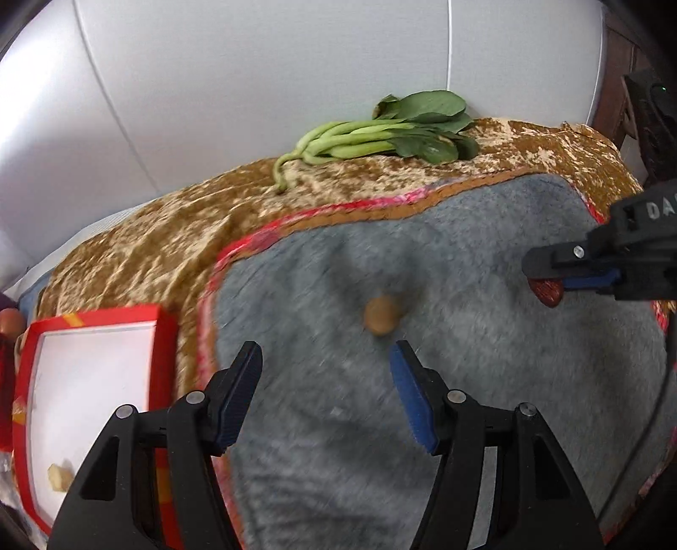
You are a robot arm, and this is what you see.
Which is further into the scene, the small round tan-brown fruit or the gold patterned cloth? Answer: the gold patterned cloth
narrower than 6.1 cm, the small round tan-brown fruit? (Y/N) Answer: Y
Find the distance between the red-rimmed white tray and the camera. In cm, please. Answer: 16 cm
